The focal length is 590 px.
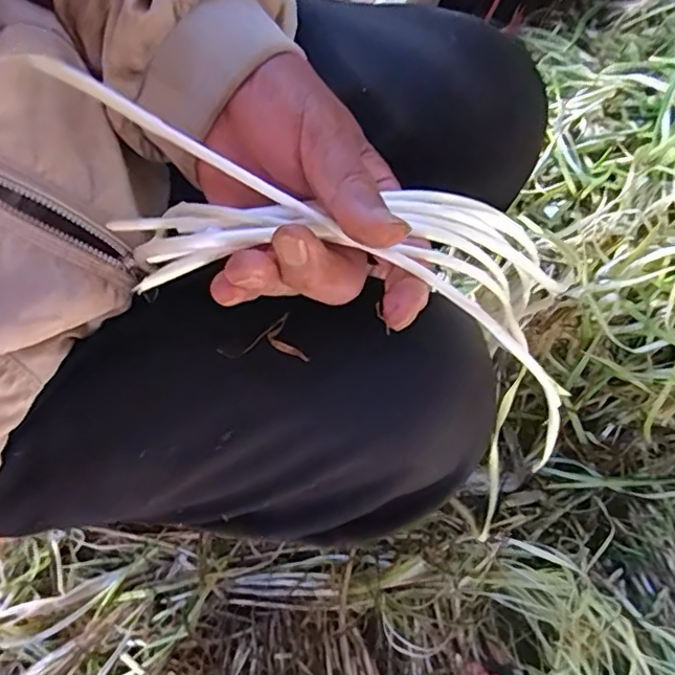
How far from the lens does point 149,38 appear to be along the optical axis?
0.27m

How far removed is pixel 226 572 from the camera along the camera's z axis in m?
0.65

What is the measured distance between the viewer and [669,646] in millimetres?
539

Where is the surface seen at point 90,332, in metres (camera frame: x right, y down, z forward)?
(-0.135, -0.002, 0.332)

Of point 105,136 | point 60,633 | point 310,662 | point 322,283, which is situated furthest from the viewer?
point 60,633

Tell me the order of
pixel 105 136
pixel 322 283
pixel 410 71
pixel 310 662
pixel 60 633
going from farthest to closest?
pixel 60 633 > pixel 310 662 > pixel 410 71 > pixel 105 136 > pixel 322 283

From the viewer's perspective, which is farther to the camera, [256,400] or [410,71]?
[410,71]

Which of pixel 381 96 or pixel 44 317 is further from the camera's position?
pixel 381 96

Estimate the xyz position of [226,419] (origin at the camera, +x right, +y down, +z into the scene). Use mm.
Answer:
(-57, 43, 307)

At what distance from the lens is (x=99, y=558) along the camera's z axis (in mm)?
696

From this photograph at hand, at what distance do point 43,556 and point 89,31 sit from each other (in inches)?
23.44

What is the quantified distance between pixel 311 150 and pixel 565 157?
0.47 m

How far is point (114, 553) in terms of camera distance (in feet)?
2.28

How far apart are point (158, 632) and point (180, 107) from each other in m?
0.58

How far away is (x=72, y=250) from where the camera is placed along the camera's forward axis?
302 millimetres

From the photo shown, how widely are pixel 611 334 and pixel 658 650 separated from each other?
1.043ft

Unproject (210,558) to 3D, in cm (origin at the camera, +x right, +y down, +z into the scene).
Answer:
(-14.6, 25.7, 67.3)

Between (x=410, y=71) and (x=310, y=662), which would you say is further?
(x=310, y=662)

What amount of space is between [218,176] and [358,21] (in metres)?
0.14

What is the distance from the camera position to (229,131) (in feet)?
0.93

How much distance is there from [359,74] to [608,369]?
1.389 feet

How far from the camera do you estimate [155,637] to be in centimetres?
65.0

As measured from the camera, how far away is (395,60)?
340 millimetres
